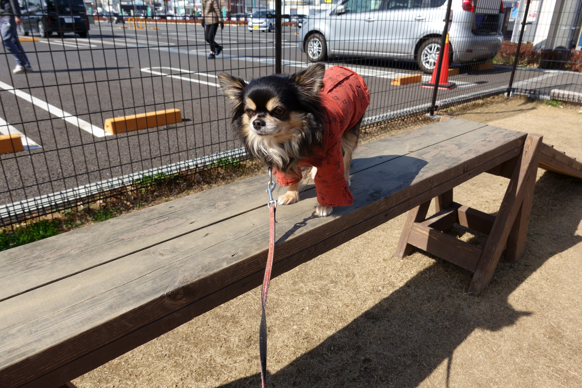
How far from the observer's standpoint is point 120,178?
3617 mm

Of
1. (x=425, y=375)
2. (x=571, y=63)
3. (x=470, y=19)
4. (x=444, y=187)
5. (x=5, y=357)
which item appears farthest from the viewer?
(x=571, y=63)

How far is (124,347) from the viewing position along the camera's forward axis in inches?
49.2

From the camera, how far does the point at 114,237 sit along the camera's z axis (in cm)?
170

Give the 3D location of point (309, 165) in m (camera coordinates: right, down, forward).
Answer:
(0.10, -0.15, 2.03)

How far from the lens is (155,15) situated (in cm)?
339

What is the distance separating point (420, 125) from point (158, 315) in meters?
5.67

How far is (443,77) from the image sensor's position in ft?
25.5

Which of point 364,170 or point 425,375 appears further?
point 364,170

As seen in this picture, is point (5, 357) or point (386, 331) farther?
point (386, 331)

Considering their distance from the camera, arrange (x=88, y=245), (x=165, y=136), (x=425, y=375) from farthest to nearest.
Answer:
(x=165, y=136), (x=425, y=375), (x=88, y=245)

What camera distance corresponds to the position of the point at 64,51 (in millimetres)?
2947

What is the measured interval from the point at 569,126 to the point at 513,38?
3.54m

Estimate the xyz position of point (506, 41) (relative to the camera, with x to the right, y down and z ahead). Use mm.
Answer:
(5034, -3560, 8789)

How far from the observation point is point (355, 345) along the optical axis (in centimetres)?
230

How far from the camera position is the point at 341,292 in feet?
8.98

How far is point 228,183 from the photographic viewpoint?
3.44 m

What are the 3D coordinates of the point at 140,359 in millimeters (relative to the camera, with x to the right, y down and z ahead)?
(-879, 965, 2195)

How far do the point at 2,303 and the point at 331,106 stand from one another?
1.64 m

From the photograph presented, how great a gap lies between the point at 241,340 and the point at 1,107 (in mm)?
6554

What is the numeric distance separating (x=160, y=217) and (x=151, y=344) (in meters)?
0.92

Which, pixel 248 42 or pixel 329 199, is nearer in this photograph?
pixel 329 199

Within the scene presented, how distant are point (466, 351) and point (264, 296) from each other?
4.99ft
